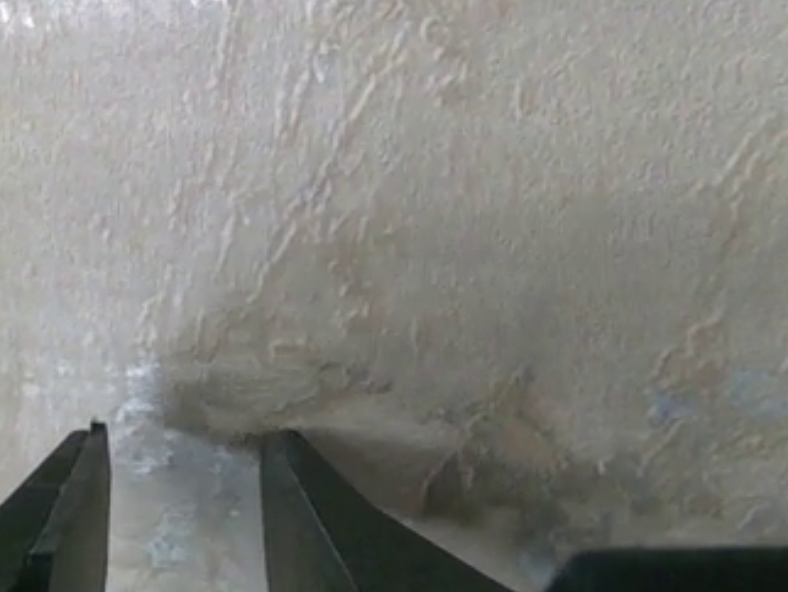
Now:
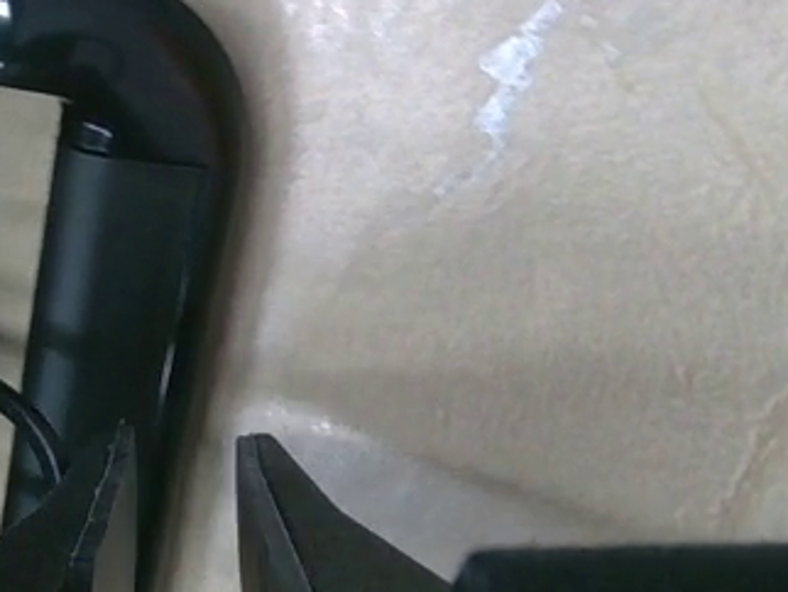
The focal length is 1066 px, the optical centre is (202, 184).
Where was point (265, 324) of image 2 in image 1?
out of view
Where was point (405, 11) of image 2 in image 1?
out of view
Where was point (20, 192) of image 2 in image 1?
out of view
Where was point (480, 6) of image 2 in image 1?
out of view
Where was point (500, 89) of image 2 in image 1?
out of view
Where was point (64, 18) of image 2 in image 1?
out of view
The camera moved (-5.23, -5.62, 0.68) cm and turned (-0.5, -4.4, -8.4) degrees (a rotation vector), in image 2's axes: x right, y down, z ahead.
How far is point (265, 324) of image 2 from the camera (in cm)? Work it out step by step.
Same point in image 1: out of view, so can't triangulate
Depth by eye ~ 16.5 cm
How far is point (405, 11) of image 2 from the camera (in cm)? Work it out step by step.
Same point in image 1: out of view, so can't triangulate
Depth by eye ~ 14.6 cm
